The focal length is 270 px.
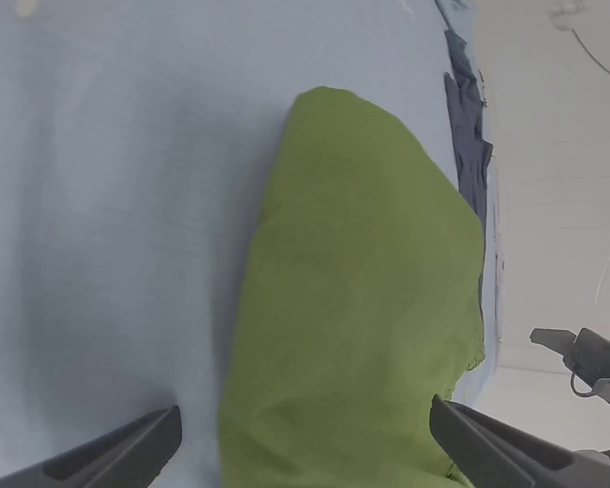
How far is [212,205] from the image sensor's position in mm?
95

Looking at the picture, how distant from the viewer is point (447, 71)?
436 mm

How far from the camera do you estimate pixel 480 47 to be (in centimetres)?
89.9

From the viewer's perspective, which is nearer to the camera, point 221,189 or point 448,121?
point 221,189

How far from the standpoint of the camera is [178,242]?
8.5 cm

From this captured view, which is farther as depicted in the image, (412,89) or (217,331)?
(412,89)

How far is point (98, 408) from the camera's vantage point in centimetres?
5.9

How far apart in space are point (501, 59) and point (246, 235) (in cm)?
130.8

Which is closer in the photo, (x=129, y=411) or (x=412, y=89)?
(x=129, y=411)

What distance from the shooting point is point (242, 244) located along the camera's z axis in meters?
0.104

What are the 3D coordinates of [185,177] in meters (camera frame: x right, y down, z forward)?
(-0.041, -0.023, 0.088)

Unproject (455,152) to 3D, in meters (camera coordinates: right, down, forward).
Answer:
(0.236, -0.149, 0.390)

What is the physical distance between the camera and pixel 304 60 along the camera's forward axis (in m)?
0.137

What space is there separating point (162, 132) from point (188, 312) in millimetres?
61

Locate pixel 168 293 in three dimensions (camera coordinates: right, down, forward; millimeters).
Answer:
(-44, 15, 81)

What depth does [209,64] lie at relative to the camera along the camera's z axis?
0.096 meters

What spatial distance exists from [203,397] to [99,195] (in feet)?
0.247

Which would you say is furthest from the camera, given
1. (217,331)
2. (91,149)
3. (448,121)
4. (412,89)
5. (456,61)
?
(456,61)

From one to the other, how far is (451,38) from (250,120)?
2.195 ft

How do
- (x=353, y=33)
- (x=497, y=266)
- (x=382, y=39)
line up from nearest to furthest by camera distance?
(x=353, y=33) < (x=382, y=39) < (x=497, y=266)

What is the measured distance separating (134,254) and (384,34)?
29.0 centimetres

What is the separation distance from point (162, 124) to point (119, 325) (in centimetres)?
6.6

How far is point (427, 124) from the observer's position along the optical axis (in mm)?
294
